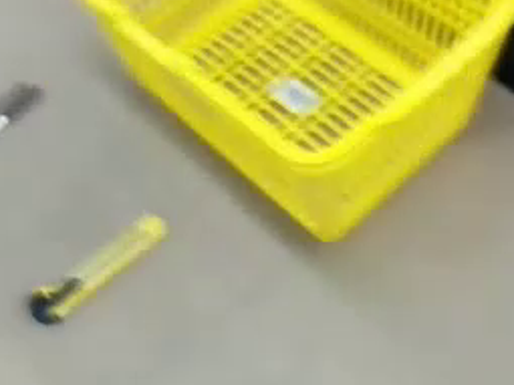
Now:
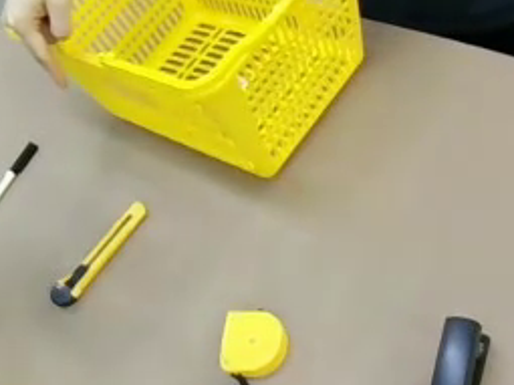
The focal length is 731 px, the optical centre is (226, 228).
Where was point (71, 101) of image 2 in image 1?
[92, 45]
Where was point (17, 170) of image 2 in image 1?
[8, 114]
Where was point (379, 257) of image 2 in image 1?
[435, 383]
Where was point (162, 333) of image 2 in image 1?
out of view
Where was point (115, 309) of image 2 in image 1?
[108, 347]
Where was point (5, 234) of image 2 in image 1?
out of view
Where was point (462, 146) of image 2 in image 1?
out of view
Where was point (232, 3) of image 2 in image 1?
out of view
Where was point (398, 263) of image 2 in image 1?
out of view
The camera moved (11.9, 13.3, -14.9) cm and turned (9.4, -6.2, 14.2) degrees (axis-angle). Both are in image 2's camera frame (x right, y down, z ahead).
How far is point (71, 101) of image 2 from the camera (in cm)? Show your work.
Same point in image 1: (92, 45)
Lens distortion: too large to triangulate
Estimated depth ≈ 97.9 cm
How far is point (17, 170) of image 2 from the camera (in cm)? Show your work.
Same point in image 1: (8, 114)
Lens distortion: too large to triangulate
Estimated depth ≈ 94.0 cm
